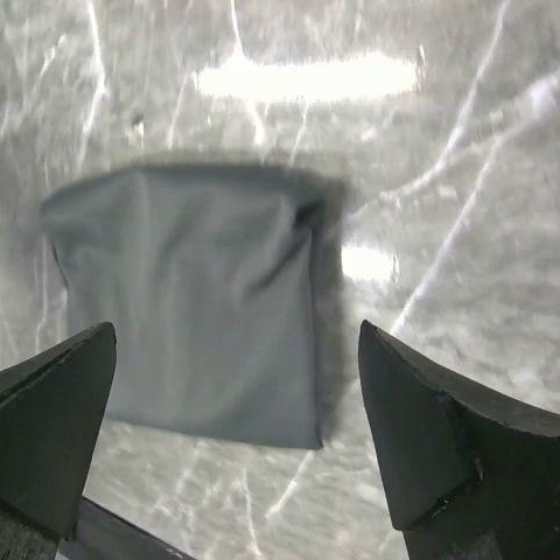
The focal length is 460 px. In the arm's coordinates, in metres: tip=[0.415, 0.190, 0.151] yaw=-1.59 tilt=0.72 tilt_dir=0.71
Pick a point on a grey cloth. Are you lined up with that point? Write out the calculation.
Grey cloth: pixel (196, 257)
Going straight down, the gripper lands at: (365, 236)
Offset right in the image ~ -0.097 m
Offset up in the image ~ -0.020 m
Image right, in the arm's axes = (cos(yaw), sin(yaw)) = (cos(-1.59), sin(-1.59)) = (-0.019, -1.000)
Image up, in the arm's axes = (-sin(yaw), cos(yaw)) = (1.000, -0.019)
Move = offset right * image right + offset up * image up = -0.097 * (-0.019, -1.000) + (-0.020) * (1.000, -0.019) = (-0.018, 0.097) m
New position = tip + move = (0.415, 0.190) + (-0.018, 0.097) = (0.397, 0.287) m
Length of the move = sqrt((-0.018)**2 + 0.097**2) = 0.099 m
Lined up (within 0.02 m)? 0.099 >= 0.02, so no
